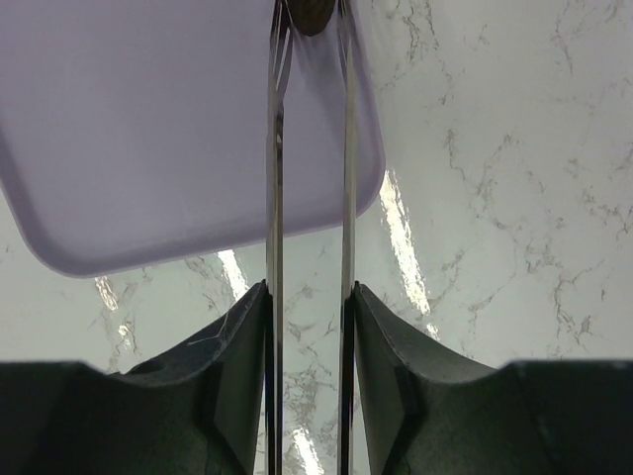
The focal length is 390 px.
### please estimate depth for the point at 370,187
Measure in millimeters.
It's roughly 220 millimeters from the lens.

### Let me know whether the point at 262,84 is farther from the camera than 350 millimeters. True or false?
False.

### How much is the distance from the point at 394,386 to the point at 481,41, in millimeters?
That's roughly 198 millimeters.

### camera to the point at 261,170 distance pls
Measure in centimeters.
Maybe 22.4 centimeters.

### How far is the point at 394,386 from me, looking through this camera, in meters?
Roughly 0.073 meters from the viewpoint.

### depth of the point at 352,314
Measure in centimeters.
Roughly 13.9 centimeters from the viewpoint.

